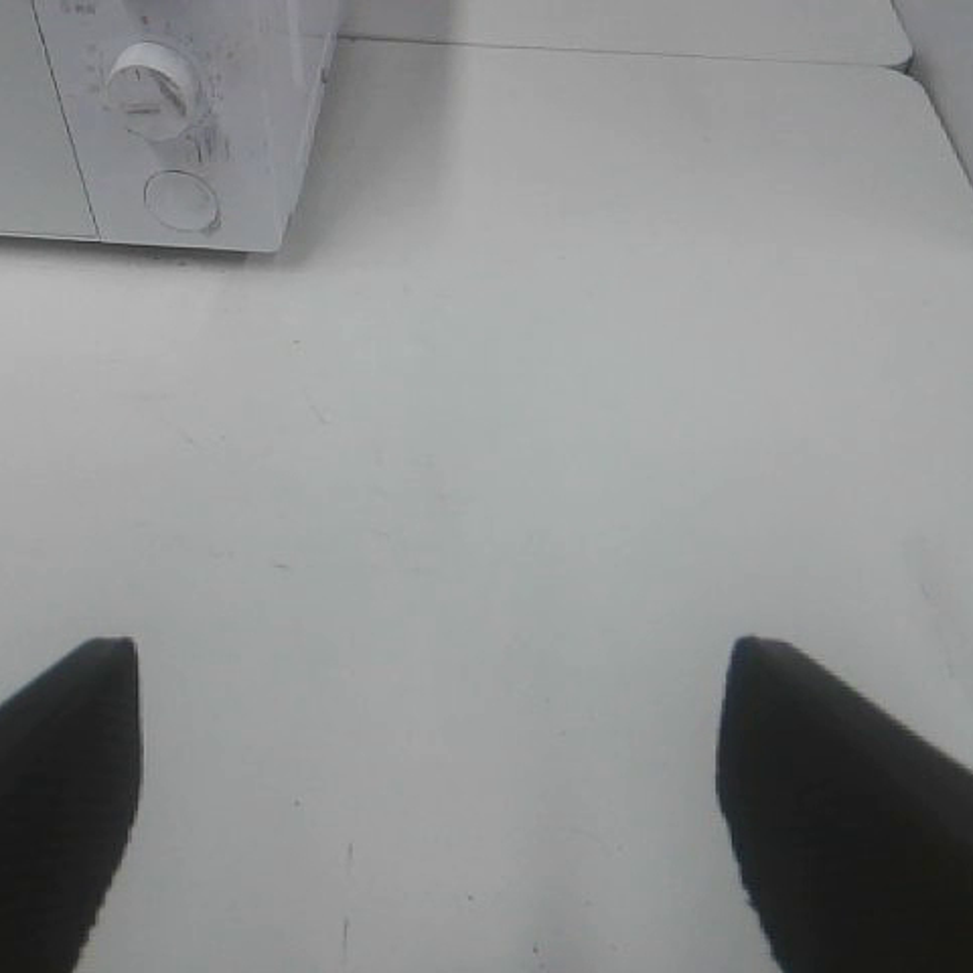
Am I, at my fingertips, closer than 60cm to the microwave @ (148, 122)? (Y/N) Y
